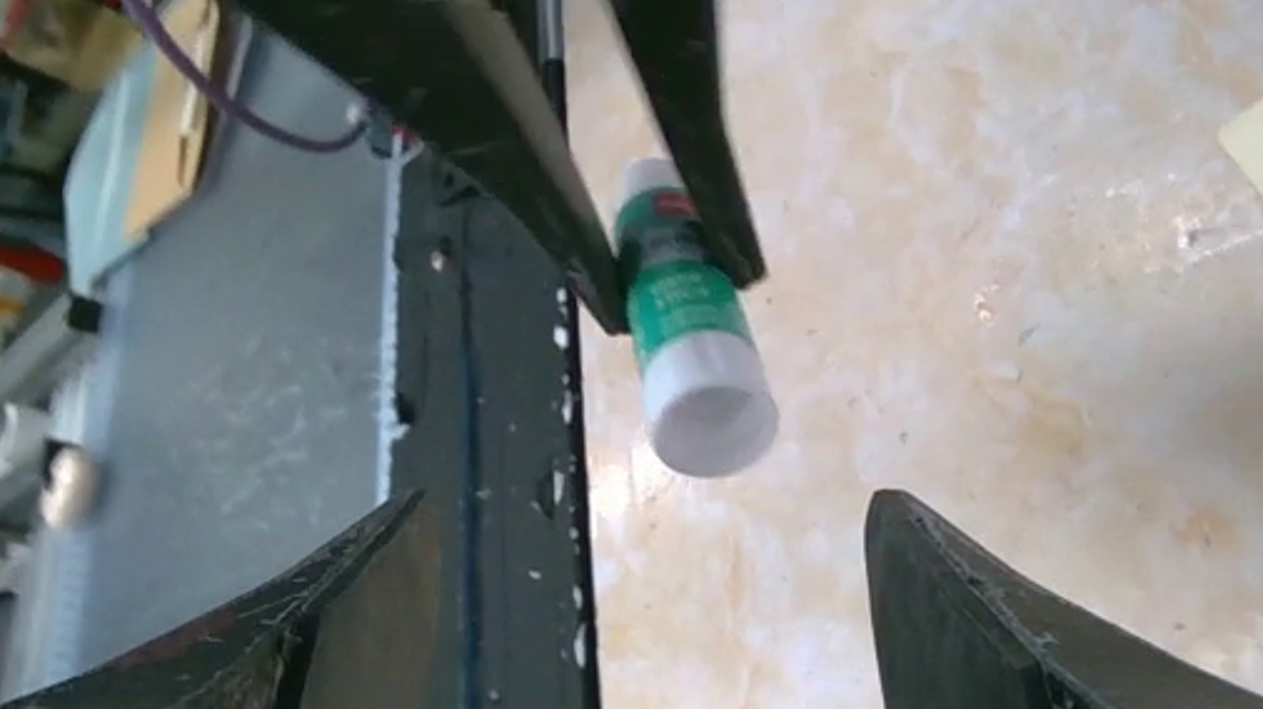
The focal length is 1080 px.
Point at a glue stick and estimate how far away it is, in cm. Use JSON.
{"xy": [700, 363], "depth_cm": 15.8}
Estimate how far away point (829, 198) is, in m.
0.365
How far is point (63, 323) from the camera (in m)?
0.815
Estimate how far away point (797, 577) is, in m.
0.332
